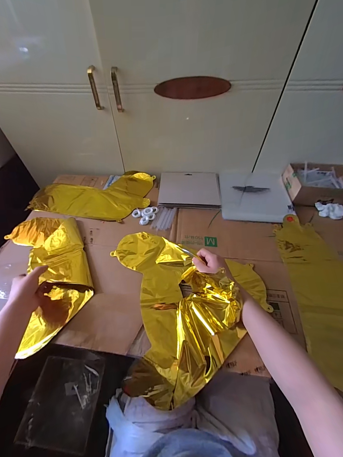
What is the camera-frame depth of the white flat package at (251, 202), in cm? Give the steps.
Opposite edges: (220, 198), (290, 199)
Real span across the view ≈ 22.3 cm
Span in the image = √((290 - 220)² + (199 - 198)²) = 70 px
Focal length ≈ 200 px
Depth = focal length · real span / span in the image = 200 · 22.3 / 70 = 63.7 cm
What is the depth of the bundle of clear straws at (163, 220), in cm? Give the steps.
Opposite edges: (167, 207), (159, 230)
Real span across the view ≈ 7.5 cm
Span in the image = √((167 - 159)² + (230 - 207)²) = 24 px
Depth = focal length · real span / span in the image = 200 · 7.5 / 24 = 62.5 cm
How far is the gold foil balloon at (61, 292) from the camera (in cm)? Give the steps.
Opposite edges: (31, 219), (42, 348)
Real span across the view ≈ 34.2 cm
Span in the image = √((42 - 31)² + (348 - 219)²) = 129 px
Depth = focal length · real span / span in the image = 200 · 34.2 / 129 = 53.0 cm
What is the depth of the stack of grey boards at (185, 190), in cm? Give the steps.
Opposite edges: (158, 188), (219, 190)
Real span across the view ≈ 20.0 cm
Span in the image = √((219 - 158)² + (190 - 188)²) = 61 px
Depth = focal length · real span / span in the image = 200 · 20.0 / 61 = 65.6 cm
